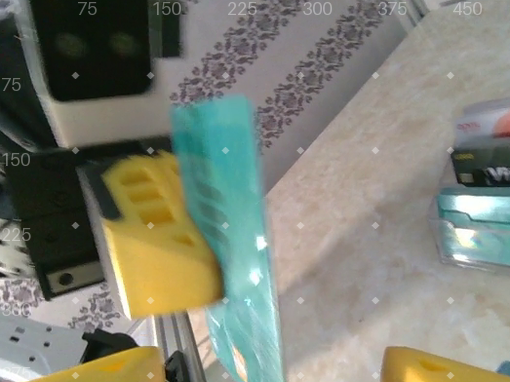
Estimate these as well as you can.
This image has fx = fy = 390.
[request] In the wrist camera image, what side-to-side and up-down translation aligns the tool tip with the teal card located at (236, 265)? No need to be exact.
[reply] Left: 1 cm, up: 2 cm.
